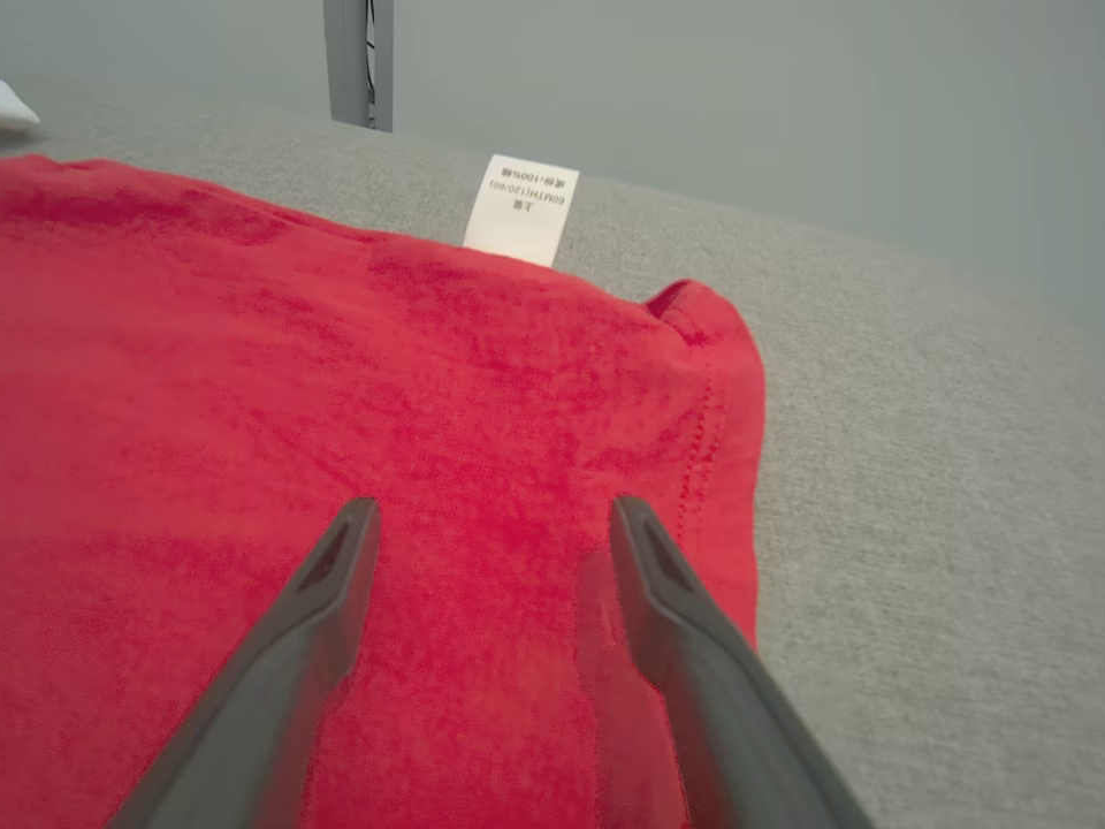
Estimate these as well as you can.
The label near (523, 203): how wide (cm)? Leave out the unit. 2.5
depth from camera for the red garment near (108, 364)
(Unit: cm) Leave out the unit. 13.0
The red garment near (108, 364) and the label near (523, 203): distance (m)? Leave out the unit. 0.112
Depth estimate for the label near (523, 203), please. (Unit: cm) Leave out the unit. 15.5
